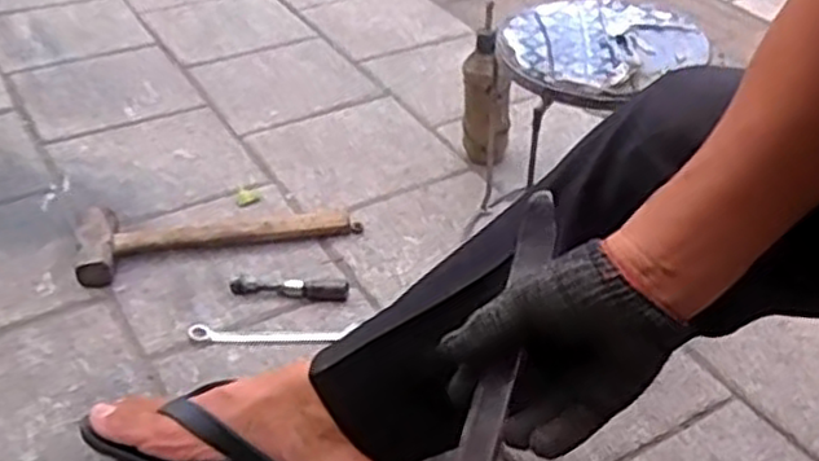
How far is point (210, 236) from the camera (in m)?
1.039
